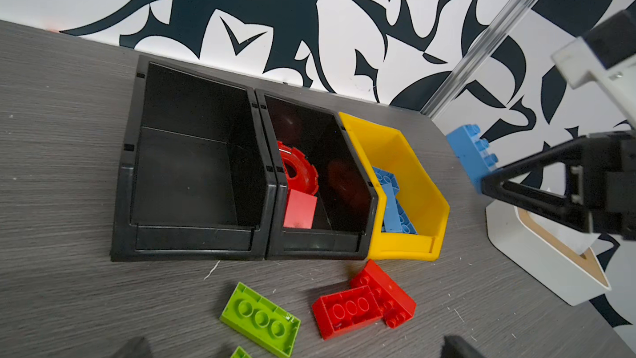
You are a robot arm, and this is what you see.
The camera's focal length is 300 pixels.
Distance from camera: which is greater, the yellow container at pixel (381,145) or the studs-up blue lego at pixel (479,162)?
the yellow container
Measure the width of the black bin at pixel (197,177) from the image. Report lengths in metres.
0.120 m
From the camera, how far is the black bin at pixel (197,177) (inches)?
13.1 in
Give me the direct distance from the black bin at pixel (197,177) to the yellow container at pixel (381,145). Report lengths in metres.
0.277 m
